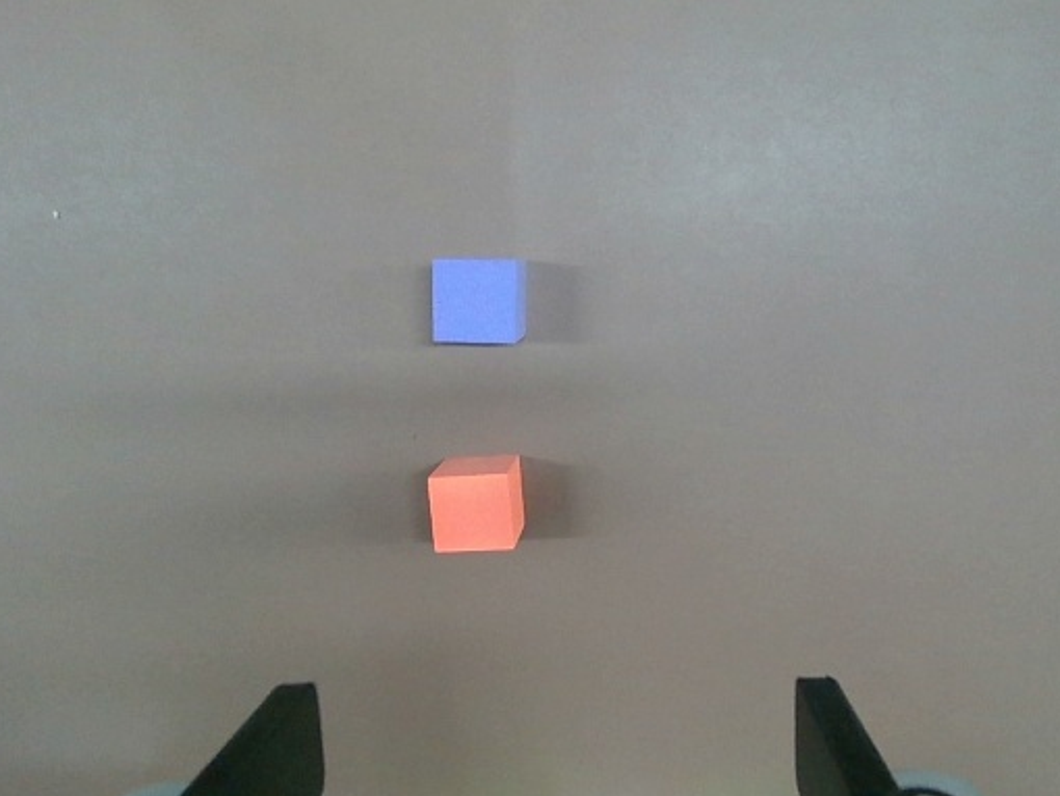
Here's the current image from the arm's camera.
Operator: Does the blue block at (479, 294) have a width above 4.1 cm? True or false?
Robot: True.
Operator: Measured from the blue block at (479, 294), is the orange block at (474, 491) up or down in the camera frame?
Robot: down
